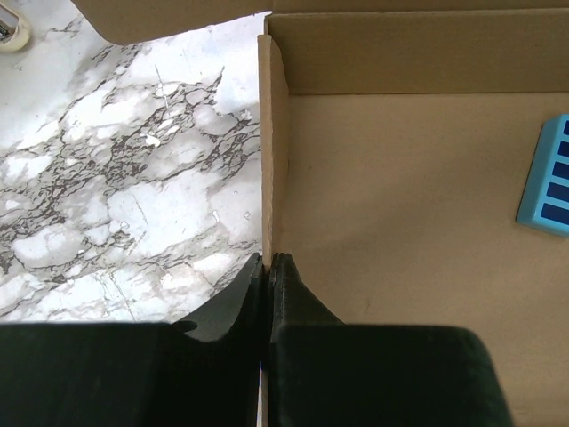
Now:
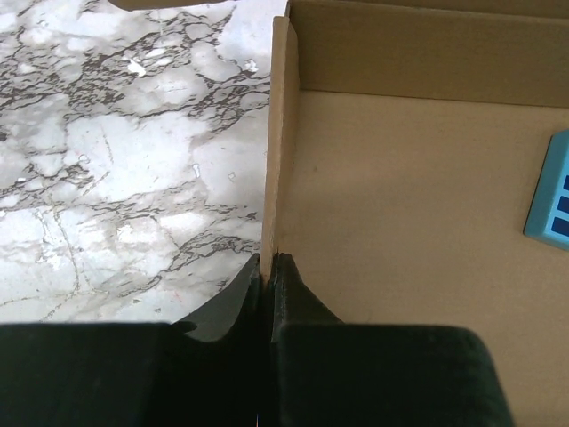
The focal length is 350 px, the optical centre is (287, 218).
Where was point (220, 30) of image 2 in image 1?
[215, 91]
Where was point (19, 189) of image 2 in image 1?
[80, 260]
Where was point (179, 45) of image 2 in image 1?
[183, 113]
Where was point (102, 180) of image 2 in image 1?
[141, 239]
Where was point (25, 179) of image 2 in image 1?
[83, 250]
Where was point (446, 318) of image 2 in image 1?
[476, 311]
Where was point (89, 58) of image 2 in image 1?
[115, 141]
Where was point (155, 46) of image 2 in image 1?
[164, 118]
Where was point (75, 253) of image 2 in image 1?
[130, 305]
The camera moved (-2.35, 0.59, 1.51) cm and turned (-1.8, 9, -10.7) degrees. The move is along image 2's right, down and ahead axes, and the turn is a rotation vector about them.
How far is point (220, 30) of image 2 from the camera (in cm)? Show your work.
In image 1: (215, 91)
Lens distortion: small
With the camera's turn undone = (215, 91) rotated by (1.8, -9, 10.7) degrees = (182, 56)
Shift in x = 182 − 220 = -38 px
Pixels from centre = 182 − 287 = -105 px
Depth = (focal length × move right − pixels from centre × move ahead) / shift = (350 × (-2.35) − (-105) × 1.51) / (-38) = (-822.5 − (-158.55)) / (-38) = -663.95 / (-38) = 17.5 cm
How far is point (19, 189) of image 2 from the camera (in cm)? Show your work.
In image 1: (80, 260)
Lens distortion: small
With the camera's turn undone = (80, 260) rotated by (1.8, -9, 10.7) degrees = (-6, 204)
Shift in x = -6 − 19 = -25 px
Pixels from centre = -6 − 287 = -293 px
Depth = (focal length × move right − pixels from centre × move ahead) / shift = (350 × (-2.35) − (-293) × 1.51) / (-25) = (-822.5 − (-442.43)) / (-25) = -380.07 / (-25) = 15.2 cm
